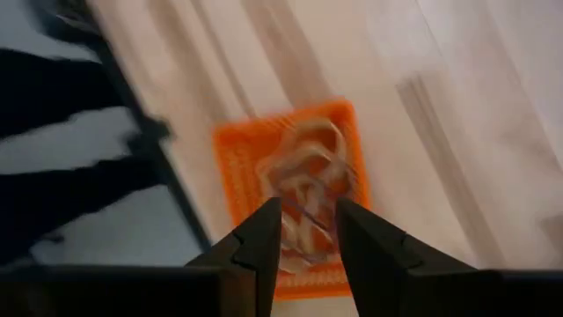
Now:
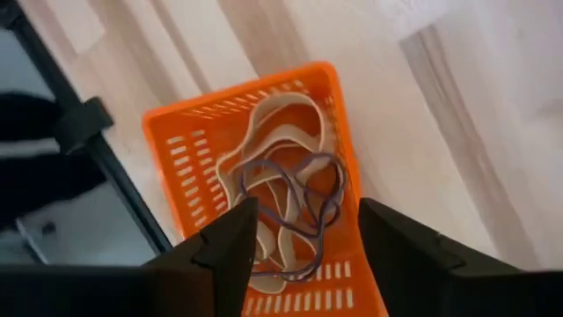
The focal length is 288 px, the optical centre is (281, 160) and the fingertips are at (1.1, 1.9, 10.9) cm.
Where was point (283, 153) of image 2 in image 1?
[311, 164]
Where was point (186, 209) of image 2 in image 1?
[236, 204]
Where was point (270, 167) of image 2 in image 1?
[300, 174]
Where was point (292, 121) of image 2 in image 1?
[316, 140]
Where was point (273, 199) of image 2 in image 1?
[299, 199]
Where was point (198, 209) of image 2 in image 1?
[243, 205]
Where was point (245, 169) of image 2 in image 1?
[283, 175]
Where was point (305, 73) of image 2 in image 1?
[331, 107]
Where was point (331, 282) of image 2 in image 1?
[339, 265]
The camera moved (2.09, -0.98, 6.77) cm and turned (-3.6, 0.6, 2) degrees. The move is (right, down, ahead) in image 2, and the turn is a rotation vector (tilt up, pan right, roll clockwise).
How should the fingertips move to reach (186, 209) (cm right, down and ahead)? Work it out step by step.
In image 1: (236, 204)
Lens distortion: small
Corrected for the turn = (236, 204) rotated by (3.6, -0.6, -2) degrees = (235, 187)
Shift in x = 235 - 186 = 49 px
Pixels from centre = 235 - 281 = -46 px
Depth = (focal length * move right - pixels from centre * move ahead) / shift = (288 * 2.09 - (-46) * 6.77) / 49 = (601.92 - (-311.42)) / 49 = 913.34 / 49 = 18.6 cm
Right of the camera = (x - centre x) * depth / focal length = (186 - 281) * 18.6 / 288 = -6.1 cm
Down from the camera = (y - centre y) * depth / focal length = (209 - 160) * 18.6 / 288 = 3.2 cm
From the fingertips = (right, down, depth) - fingertips = (-6.1, 3.2, 18.6) - (1.1, 1.9, 10.9) = (-7.2, 1.3, 7.7) cm
Would closing now pinch that exact spot? no
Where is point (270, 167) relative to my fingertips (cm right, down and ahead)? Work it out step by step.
In image 1: (300, 174)
Lens distortion: small
Corrected for the turn = (300, 174) rotated by (3.6, -0.6, -2) degrees = (297, 155)
Shift in x = 297 - 270 = 27 px
Pixels from centre = 297 - 281 = 16 px
Depth = (focal length * move right - pixels from centre * move ahead) / shift = (288 * 2.09 - 16 * 6.77) / 27 = (601.92 - 108.32) / 27 = 493.6 / 27 = 18.3 cm
Right of the camera = (x - centre x) * depth / focal length = (270 - 281) * 18.3 / 288 = -0.7 cm
Down from the camera = (y - centre y) * depth / focal length = (167 - 160) * 18.3 / 288 = 0.4 cm
From the fingertips = (right, down, depth) - fingertips = (-0.7, 0.4, 18.3) - (1.1, 1.9, 10.9) = (-1.8, -1.5, 7.4) cm
Would closing now pinch that exact spot? no
